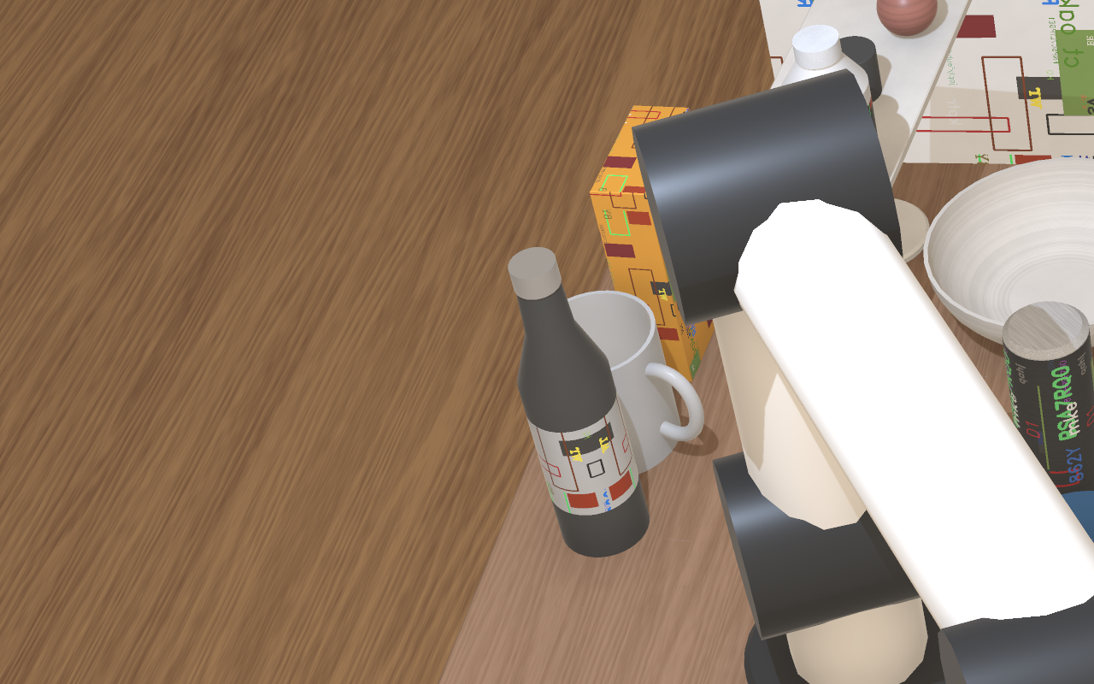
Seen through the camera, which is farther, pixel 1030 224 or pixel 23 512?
pixel 23 512

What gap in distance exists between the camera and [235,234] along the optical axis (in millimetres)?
3266

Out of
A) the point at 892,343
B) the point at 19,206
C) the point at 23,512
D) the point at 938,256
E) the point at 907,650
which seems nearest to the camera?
the point at 892,343

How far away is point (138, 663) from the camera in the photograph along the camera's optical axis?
2.739m

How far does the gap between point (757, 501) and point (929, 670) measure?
17.4cm

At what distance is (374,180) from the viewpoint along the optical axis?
10.787 ft

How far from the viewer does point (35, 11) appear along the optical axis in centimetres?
377.4

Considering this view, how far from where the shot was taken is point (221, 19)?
3650 millimetres

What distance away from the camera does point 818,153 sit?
1.322 m

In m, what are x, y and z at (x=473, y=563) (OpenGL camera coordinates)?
(-0.076, -0.232, -2.742)

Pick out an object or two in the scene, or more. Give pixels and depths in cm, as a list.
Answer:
- can [1053,389]: 160.9 cm

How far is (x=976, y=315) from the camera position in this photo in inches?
68.79

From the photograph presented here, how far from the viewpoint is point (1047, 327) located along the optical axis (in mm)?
1608

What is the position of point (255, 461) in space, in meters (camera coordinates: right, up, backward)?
(-0.326, -0.134, -2.938)

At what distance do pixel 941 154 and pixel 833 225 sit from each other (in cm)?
113.0

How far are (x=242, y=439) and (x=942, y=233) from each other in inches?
51.48

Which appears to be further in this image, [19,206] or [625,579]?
[19,206]

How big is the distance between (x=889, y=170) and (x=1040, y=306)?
173mm
